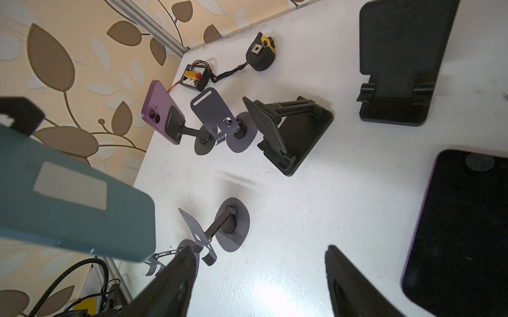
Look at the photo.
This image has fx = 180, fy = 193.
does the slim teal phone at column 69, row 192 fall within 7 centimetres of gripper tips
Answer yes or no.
no
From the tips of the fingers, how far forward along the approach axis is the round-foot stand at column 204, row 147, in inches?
approx. 13.4 inches
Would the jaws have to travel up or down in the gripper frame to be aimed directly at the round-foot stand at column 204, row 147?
down
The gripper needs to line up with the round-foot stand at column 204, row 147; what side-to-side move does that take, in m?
0.135 metres to the left
